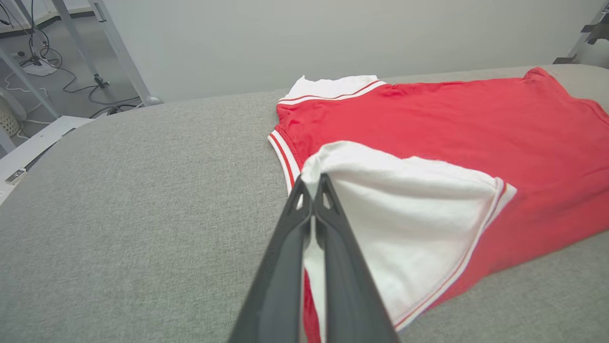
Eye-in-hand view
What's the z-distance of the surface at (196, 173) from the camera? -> The surface at (196, 173) lies at roughly 22.5 cm from the camera.
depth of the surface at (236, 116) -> The camera is separated from the surface at (236, 116) by 29.1 cm.
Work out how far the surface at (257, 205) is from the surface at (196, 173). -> The surface at (257, 205) and the surface at (196, 173) sit about 7.5 cm from each other.
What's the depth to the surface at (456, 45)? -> The camera's distance to the surface at (456, 45) comes out to 52.2 cm.
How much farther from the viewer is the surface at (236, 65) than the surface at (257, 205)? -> Taking the surface at (257, 205) as the reference, the surface at (236, 65) is farther away by 27.8 cm.
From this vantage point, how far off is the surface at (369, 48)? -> The surface at (369, 48) appears at a camera distance of 49.7 cm.
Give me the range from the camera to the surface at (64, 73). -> From the lens, the surface at (64, 73) is about 117.8 cm away.
